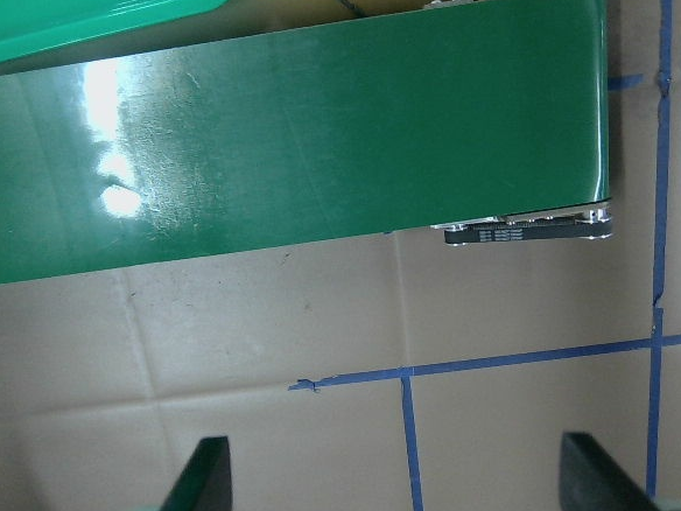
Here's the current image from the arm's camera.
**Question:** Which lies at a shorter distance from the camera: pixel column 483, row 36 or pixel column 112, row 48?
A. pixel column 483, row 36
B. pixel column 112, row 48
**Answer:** A.

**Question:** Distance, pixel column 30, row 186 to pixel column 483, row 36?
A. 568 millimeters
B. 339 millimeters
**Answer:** B.

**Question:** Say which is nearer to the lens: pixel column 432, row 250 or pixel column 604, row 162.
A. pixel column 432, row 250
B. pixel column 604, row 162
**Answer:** B.

